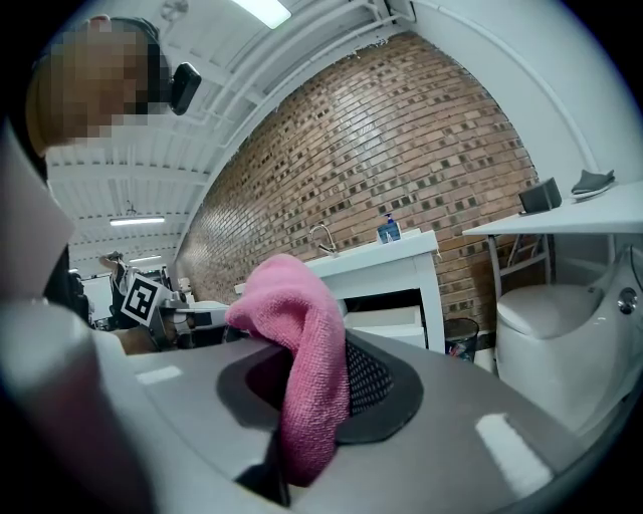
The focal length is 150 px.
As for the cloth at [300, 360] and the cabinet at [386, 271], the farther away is the cabinet.
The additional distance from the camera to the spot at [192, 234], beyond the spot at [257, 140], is 163 centimetres.
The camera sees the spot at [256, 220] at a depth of 148 centimetres.
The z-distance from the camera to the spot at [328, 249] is 90 centimetres.
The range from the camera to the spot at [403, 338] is 22 centimetres.
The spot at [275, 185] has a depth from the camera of 128 centimetres.
